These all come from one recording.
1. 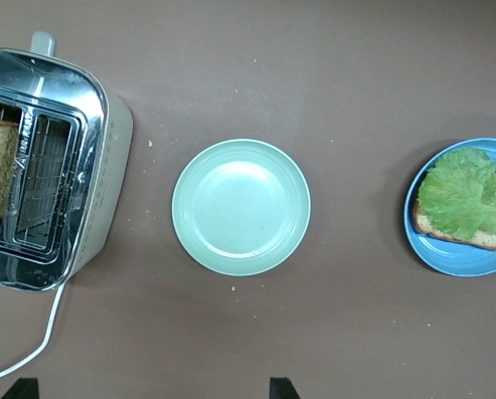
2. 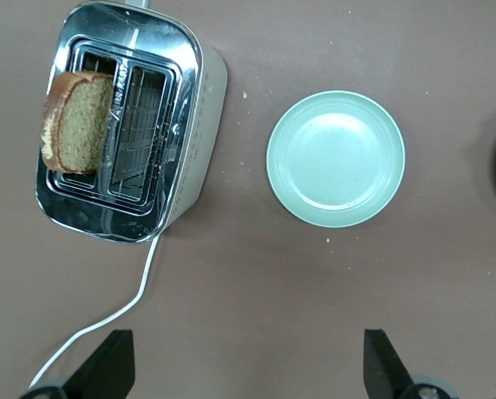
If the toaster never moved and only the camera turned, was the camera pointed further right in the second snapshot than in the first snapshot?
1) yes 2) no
2
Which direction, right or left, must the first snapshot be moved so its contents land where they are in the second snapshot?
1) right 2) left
1
